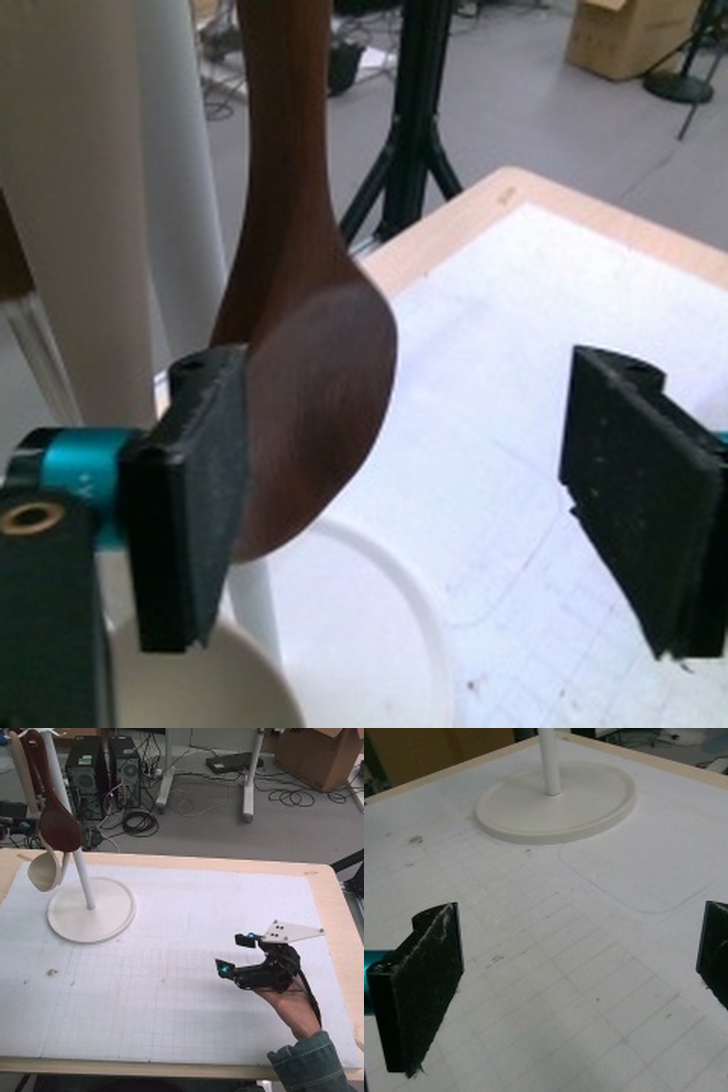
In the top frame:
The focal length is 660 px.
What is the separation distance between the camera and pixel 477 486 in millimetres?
475

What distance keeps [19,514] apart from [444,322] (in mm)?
545

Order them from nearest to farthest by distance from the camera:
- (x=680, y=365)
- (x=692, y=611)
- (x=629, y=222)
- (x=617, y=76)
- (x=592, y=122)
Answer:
(x=692, y=611) → (x=680, y=365) → (x=629, y=222) → (x=592, y=122) → (x=617, y=76)

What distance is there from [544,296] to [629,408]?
57.3 centimetres

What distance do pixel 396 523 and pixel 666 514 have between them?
1.244 ft

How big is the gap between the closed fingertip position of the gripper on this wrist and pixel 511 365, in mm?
469

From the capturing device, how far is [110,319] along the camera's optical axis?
133mm

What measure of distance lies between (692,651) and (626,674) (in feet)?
1.187

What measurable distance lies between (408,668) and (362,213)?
135.8cm

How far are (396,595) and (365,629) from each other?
28 millimetres

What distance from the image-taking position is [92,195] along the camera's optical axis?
0.114 meters

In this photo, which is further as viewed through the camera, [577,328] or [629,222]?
[629,222]

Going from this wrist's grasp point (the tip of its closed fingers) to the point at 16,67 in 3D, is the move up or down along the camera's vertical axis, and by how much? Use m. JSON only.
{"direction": "up", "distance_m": 0.052}

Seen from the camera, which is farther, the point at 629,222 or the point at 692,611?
the point at 629,222

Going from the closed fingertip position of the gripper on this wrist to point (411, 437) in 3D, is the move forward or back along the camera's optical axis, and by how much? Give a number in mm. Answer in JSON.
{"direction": "forward", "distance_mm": 387}

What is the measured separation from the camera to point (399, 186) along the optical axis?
1659mm

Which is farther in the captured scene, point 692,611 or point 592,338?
point 592,338

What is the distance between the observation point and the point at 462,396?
53.6 cm

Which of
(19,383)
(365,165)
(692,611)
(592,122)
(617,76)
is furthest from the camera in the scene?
(617,76)

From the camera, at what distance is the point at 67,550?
62 mm

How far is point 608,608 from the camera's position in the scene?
1.368 feet

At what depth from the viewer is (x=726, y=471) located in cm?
7.1

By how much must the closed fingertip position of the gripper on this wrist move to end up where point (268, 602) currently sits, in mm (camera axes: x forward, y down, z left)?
(179, 99, 49)

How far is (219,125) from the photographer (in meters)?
2.219

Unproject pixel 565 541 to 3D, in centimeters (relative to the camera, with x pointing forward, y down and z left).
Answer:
(44.8, 12.0, -13.6)

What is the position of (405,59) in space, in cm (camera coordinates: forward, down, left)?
(146.2, -67.7, -9.0)

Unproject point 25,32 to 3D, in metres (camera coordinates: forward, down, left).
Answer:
(0.094, -0.049, 0.050)
